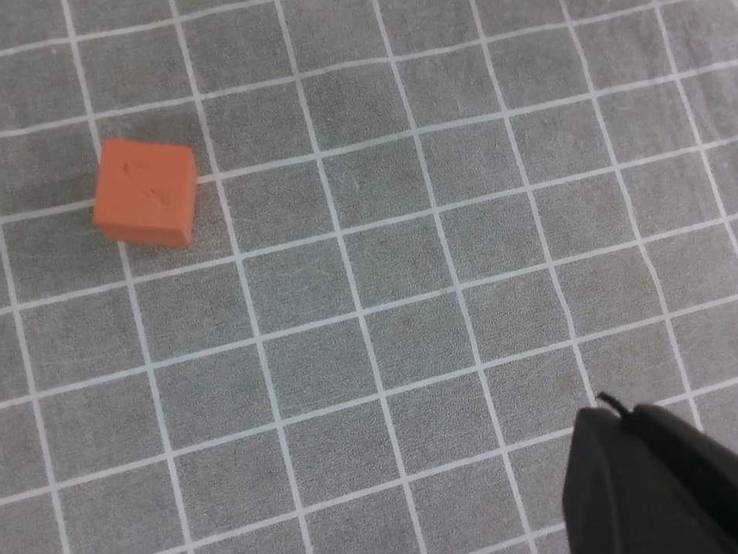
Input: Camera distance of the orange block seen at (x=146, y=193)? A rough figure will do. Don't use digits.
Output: Eleven inches.
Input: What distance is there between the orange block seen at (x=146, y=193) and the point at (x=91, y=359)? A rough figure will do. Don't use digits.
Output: Three inches.
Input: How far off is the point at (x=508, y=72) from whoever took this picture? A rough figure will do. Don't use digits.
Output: Fourteen inches.
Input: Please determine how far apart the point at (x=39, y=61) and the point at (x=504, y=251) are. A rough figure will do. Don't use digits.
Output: Nine inches.
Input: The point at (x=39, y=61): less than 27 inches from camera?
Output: Yes.
